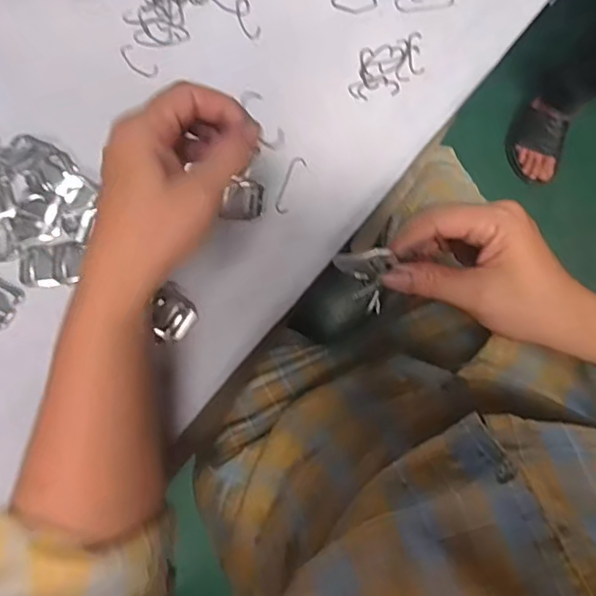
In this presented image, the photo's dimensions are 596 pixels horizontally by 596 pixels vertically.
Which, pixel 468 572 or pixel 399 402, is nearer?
pixel 468 572

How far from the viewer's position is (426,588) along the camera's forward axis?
247 millimetres

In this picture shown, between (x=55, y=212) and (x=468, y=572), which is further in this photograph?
(x=55, y=212)

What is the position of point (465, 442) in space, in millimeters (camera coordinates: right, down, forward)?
(86, 71, 304)

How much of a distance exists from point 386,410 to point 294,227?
144 millimetres

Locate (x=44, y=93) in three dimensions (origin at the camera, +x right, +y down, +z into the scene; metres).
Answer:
(-0.202, -0.165, 0.443)

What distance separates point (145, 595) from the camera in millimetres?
318

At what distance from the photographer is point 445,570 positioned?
0.25m

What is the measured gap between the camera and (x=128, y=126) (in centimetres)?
27.7

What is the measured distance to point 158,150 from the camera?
28.0 cm

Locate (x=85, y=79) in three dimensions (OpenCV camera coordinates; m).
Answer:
(-0.169, -0.175, 0.439)

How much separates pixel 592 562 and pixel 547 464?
0.155ft

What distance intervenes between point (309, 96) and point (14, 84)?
0.778 feet

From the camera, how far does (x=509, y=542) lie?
24.9cm

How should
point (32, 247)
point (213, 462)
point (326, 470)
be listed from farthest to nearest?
1. point (213, 462)
2. point (32, 247)
3. point (326, 470)

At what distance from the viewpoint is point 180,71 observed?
431mm

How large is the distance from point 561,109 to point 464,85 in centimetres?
80.7

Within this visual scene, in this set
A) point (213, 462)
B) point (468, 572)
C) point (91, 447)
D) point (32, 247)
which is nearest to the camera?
point (468, 572)

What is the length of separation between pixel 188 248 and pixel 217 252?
5.40 inches

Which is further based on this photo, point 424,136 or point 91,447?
point 424,136

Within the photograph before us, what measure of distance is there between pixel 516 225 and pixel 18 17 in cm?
42.4

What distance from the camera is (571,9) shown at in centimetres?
119.0

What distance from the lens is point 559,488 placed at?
27.1 cm
